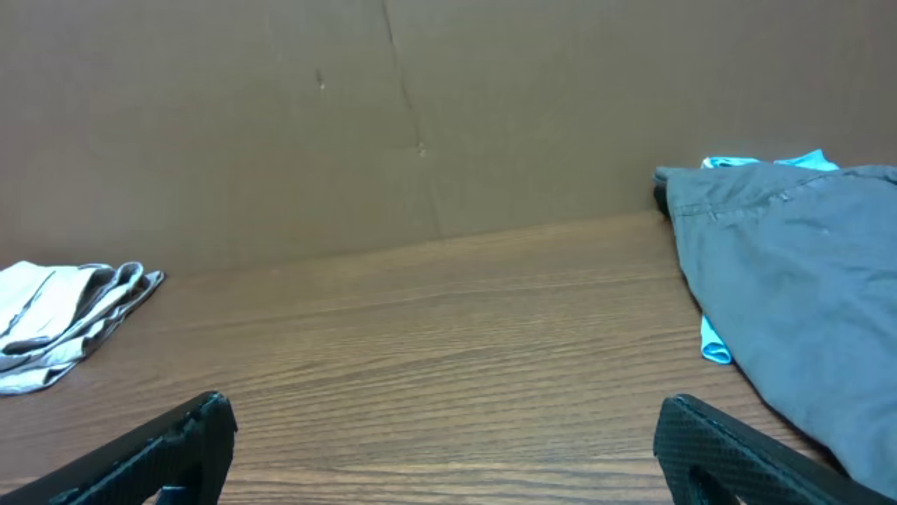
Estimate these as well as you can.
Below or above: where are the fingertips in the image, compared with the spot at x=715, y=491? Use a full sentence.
In the image, the fingertips are above the spot at x=715, y=491.
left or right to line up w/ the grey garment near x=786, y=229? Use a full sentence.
In this image, the grey garment near x=786, y=229 sits on the gripper's right.
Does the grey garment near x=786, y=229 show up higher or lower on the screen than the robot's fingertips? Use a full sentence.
The grey garment near x=786, y=229 is higher in the photo.
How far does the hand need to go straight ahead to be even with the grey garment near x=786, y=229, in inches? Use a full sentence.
Looking down the gripper's axis, the fingertips are behind the grey garment near x=786, y=229 by 11.9 in.
